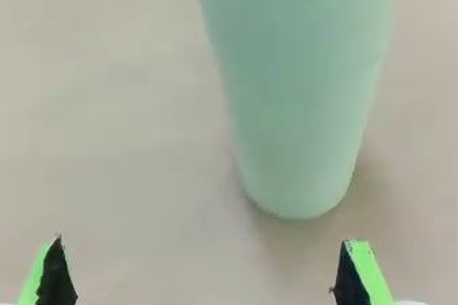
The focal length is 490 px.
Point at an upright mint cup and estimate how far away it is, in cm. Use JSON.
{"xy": [297, 58], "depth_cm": 17.4}
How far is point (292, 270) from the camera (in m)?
0.250
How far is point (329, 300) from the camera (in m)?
0.235
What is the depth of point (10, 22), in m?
0.462
